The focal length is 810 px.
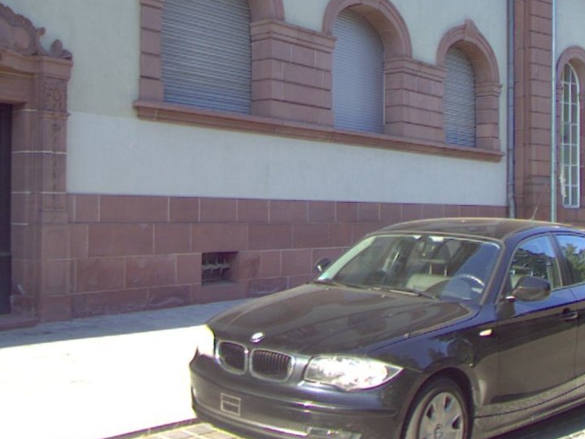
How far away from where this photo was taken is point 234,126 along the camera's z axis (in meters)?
11.7

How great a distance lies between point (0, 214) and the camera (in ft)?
29.5

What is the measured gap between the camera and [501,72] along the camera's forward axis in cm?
1896

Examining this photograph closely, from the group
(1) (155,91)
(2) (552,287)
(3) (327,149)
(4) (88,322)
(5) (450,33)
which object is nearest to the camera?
(2) (552,287)

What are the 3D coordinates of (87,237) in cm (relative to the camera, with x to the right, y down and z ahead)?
(-245, 21, 953)

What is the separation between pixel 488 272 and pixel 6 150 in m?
5.85

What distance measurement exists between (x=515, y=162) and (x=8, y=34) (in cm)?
1367

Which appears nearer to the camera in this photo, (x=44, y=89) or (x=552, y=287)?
(x=552, y=287)

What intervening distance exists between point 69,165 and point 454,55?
432 inches

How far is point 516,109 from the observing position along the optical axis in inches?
766

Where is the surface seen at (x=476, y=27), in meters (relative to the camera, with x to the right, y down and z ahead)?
(3.84, -3.93, 17.88)

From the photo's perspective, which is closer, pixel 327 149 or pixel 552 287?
pixel 552 287

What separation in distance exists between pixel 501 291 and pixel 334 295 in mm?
1022

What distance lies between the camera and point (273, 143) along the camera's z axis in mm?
12527

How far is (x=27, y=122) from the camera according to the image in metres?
8.97

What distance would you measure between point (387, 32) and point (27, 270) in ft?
30.0

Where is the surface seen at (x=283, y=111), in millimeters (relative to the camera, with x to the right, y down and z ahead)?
(-163, -1607, 12608)

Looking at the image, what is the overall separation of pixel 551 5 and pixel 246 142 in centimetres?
1084

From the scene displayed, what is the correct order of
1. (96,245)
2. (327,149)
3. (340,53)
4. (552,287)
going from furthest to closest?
(340,53), (327,149), (96,245), (552,287)

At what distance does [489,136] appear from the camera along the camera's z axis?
18.9 metres

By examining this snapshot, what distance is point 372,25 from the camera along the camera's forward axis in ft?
50.9

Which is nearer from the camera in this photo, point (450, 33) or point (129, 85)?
point (129, 85)

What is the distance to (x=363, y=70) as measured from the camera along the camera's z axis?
15.2 meters
